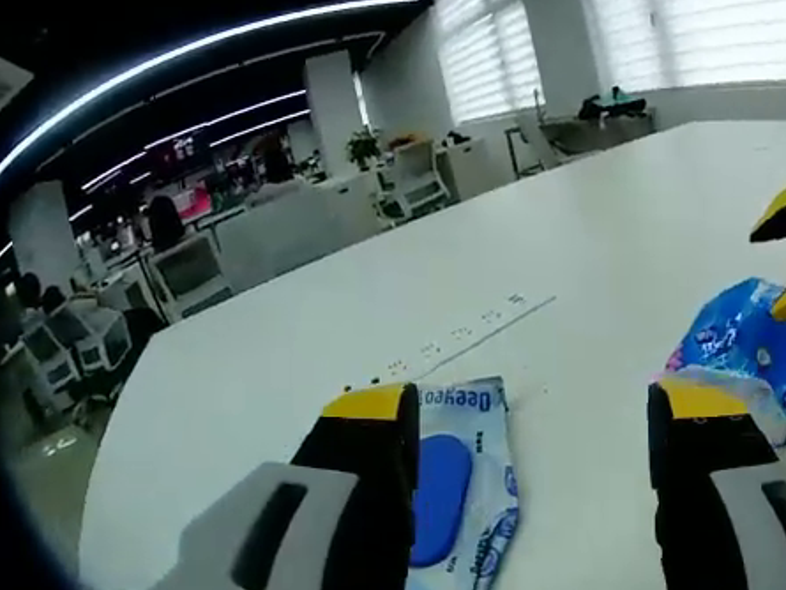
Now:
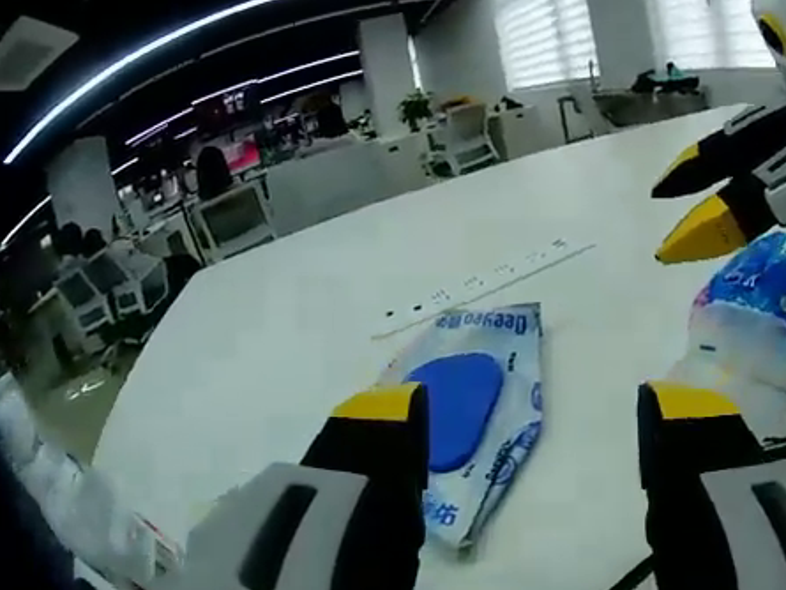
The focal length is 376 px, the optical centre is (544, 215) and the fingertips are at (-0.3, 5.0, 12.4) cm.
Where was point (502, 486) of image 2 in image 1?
[488, 578]
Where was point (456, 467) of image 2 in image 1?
[439, 560]
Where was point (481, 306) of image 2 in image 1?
[441, 380]
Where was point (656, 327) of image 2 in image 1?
[625, 394]
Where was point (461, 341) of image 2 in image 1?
[425, 421]
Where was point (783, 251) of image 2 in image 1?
[756, 298]
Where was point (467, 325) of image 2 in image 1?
[429, 405]
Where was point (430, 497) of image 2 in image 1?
out of view
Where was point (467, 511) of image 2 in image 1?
out of view
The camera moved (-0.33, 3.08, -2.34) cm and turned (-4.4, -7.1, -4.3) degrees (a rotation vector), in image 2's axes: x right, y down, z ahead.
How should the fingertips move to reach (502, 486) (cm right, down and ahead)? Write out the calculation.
Same point in image 1: (488, 578)
Lens distortion: too large to triangulate
Depth by eye ≈ 17.3 cm
Right of the camera ≈ -2.4 cm
Down from the camera ≈ 15.5 cm
Offset = (right, down, depth) - fingertips = (-2.4, 15.5, 17.3) - (-0.3, 5.0, 12.4) = (-2.1, 10.5, 4.9) cm
If I closed now, would that point be between the fingertips? no
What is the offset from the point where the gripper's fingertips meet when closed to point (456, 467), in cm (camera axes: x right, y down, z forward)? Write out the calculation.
Same point in image 1: (439, 560)
Lens distortion: too large to triangulate
Depth by eye ≈ 18.6 cm
Right of the camera ≈ -5.3 cm
Down from the camera ≈ 15.3 cm
Offset = (right, down, depth) - fingertips = (-5.3, 15.3, 18.6) - (-0.3, 5.0, 12.4) = (-5.0, 10.3, 6.2) cm
If I closed now, would that point be between the fingertips? no
